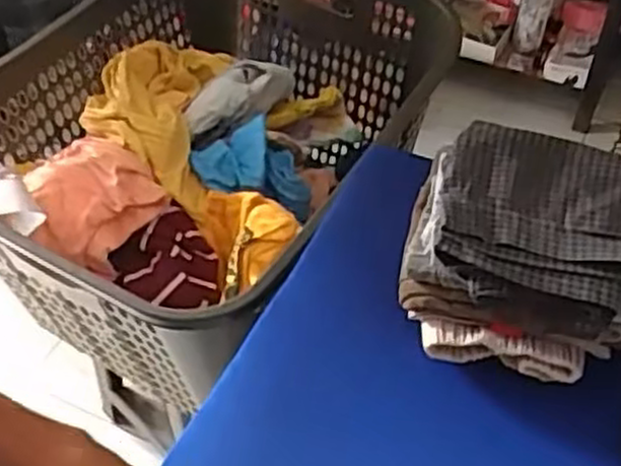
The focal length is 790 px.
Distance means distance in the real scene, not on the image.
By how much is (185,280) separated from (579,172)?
0.45m

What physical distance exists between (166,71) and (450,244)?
0.61 metres

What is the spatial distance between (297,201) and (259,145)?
0.08 m

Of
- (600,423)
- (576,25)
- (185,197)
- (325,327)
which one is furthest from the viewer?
(576,25)

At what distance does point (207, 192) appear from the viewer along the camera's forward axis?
902 mm

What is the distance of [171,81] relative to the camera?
3.449ft

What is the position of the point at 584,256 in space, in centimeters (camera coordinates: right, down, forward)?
(19.7, 1.7, 55.8)

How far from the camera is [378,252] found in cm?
69.2

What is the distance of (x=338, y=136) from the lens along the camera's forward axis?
111.9 cm

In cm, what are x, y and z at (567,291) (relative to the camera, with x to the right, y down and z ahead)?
(18.1, 4.1, 54.8)

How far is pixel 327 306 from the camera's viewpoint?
68.7 centimetres

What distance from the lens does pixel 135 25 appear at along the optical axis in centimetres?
105.1

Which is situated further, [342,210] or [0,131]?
[0,131]

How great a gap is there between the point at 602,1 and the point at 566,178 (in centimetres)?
157.9

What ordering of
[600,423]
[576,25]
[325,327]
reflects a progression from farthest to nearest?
[576,25] > [325,327] > [600,423]

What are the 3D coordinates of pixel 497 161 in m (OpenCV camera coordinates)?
(0.147, -0.056, 0.612)

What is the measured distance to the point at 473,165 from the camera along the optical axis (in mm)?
618

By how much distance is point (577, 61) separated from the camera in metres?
1.83

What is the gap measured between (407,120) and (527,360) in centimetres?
38.2

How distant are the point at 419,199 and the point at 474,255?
15.4 centimetres

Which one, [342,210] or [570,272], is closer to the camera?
[570,272]

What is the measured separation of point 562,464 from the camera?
1.999 ft

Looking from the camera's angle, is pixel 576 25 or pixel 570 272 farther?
pixel 576 25
